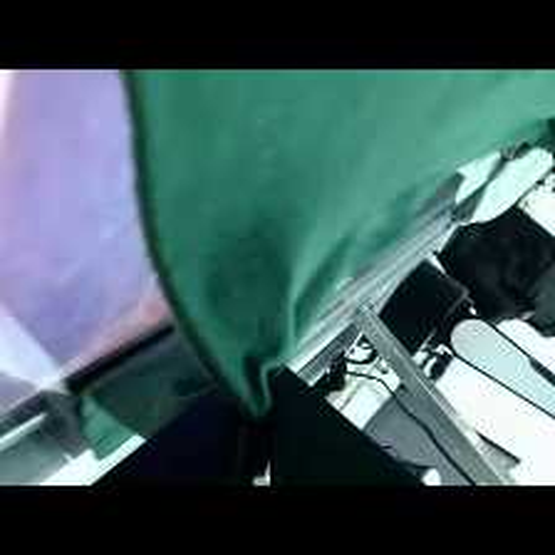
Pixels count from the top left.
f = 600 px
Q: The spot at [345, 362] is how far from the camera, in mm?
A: 849 mm
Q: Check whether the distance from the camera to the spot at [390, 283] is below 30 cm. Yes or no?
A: no
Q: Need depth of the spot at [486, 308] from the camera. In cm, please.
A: 221 cm
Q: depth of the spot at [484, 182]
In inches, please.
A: 37 in
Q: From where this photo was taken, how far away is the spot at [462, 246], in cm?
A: 222 cm
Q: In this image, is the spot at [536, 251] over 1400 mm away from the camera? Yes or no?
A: yes
